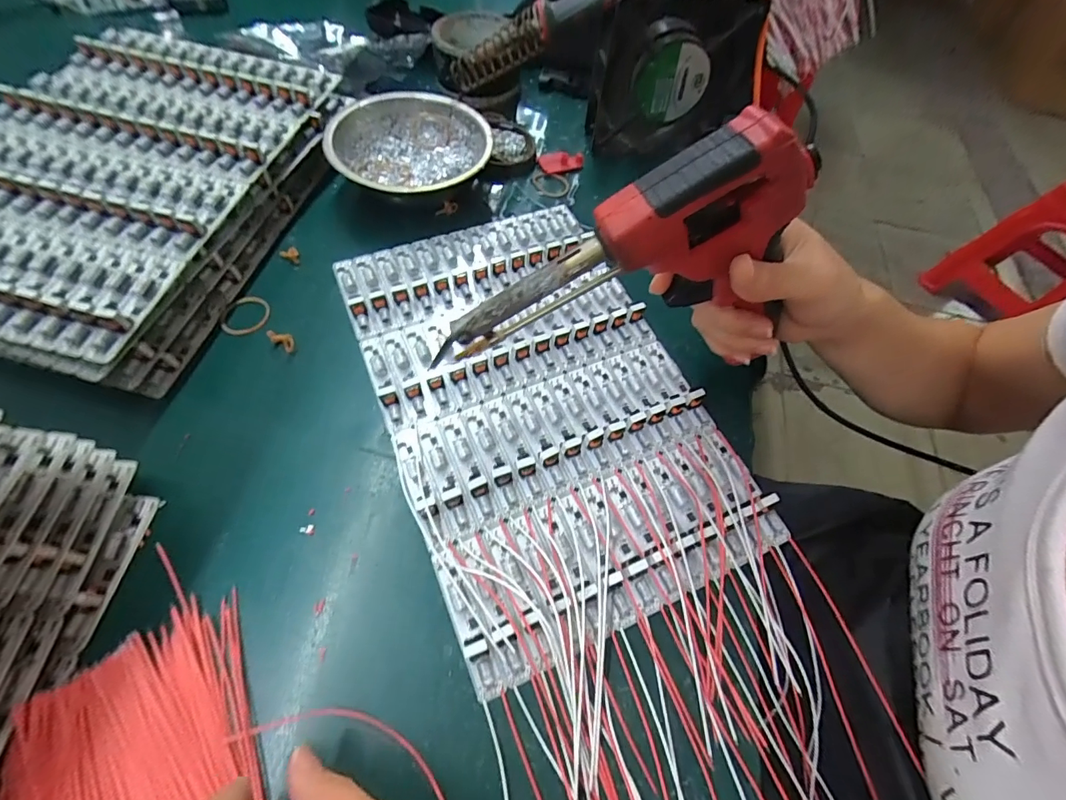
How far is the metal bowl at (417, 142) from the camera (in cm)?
37.4
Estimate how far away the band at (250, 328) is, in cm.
31.3
